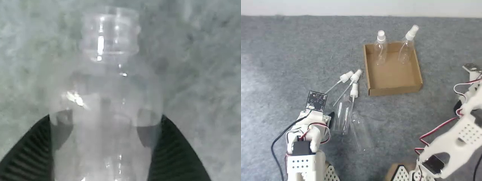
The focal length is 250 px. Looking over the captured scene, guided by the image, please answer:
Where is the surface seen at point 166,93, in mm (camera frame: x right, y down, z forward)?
(22, 1, 121)

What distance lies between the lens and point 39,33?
4.44 inches

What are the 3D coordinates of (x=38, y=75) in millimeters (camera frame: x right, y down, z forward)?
(-40, -7, 125)

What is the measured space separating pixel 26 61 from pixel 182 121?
0.271 ft

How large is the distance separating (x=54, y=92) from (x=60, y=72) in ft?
0.04

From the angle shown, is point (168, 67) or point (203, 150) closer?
point (168, 67)

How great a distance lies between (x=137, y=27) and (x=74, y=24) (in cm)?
2.7

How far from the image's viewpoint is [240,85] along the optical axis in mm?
115

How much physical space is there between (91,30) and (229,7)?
0.06 m

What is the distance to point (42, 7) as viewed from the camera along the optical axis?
0.348ft

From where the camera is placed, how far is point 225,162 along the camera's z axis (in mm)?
142

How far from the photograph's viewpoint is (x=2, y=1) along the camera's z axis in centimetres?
10.7

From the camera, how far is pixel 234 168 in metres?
0.14

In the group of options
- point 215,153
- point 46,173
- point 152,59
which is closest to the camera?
point 46,173

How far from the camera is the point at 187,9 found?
0.326 feet

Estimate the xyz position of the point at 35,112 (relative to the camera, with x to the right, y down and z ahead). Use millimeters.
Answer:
(-46, 12, 139)

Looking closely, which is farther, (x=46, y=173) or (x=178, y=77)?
(x=178, y=77)

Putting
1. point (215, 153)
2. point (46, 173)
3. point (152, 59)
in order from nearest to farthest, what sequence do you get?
point (46, 173) < point (152, 59) < point (215, 153)

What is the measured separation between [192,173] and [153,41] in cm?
5.4

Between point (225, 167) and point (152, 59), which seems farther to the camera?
point (225, 167)

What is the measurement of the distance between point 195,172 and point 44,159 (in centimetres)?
5.4

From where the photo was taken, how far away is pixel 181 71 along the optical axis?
11.5 centimetres

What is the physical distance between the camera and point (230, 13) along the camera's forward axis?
9.8 cm
